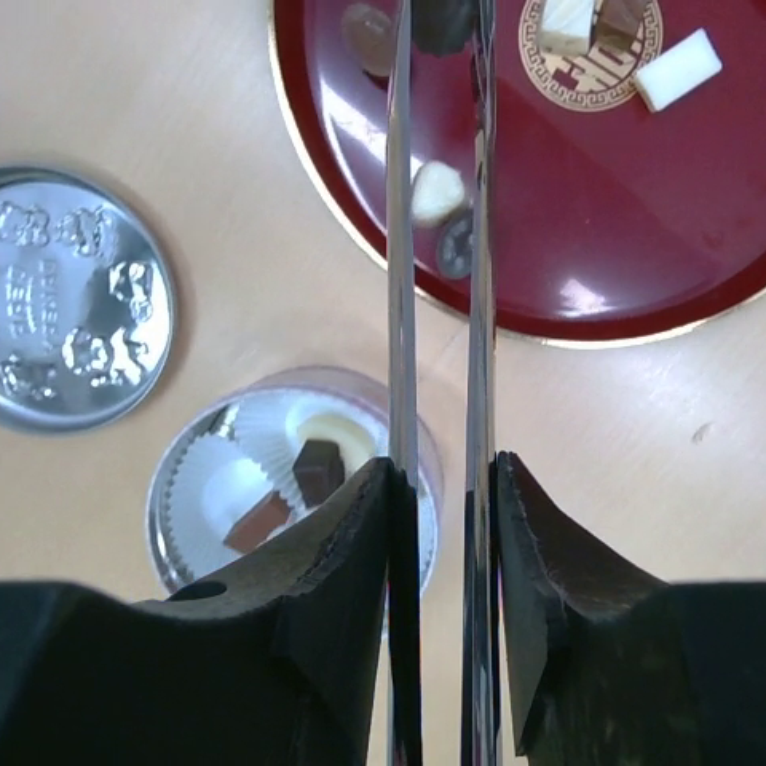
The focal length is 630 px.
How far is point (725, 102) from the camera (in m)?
0.313
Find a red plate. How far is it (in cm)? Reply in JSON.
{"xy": [643, 222], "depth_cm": 32.3}
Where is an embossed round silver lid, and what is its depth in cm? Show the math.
Location: (61, 278)
Edges: (63, 174), (63, 431)
Span in the image = 431 − 174 = 257 px
Actual span ≈ 13.5 cm
Depth = focal length × actual span ÷ span in the image = 630 × 13.5 ÷ 257 = 33.1 cm
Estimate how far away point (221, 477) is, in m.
0.326
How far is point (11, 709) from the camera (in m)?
0.030
